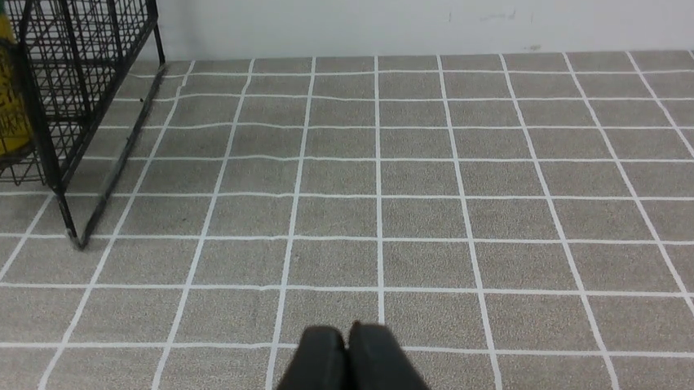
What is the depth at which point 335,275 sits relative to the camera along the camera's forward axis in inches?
14.95

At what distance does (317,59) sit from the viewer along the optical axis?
23.48 inches

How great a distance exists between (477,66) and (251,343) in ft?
1.075

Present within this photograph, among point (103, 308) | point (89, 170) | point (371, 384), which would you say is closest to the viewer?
point (371, 384)

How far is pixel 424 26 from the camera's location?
1.927ft

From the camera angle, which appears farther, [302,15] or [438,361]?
[302,15]

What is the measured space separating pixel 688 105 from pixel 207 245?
35.1 cm

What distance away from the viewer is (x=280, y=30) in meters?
0.591

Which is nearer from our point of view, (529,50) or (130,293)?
(130,293)

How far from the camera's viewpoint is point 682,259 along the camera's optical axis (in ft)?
1.279

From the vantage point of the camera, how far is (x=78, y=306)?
36.2 centimetres

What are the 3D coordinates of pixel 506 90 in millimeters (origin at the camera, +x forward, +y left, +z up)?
(549, -117, 77)

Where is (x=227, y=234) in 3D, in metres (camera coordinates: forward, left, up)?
(0.410, 0.066, -0.022)

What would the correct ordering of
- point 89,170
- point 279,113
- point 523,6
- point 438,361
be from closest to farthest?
point 438,361 < point 89,170 < point 279,113 < point 523,6

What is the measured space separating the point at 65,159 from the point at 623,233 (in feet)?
0.997

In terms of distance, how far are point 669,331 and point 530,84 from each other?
25.5cm

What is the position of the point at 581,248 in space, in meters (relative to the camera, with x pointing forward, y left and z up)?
(0.396, -0.123, -0.028)

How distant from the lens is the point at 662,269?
0.383 metres

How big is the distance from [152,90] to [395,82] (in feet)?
0.604

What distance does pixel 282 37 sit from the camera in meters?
0.594

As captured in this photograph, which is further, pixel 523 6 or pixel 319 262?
pixel 523 6

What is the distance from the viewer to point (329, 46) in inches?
23.55

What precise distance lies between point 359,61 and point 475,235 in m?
0.234
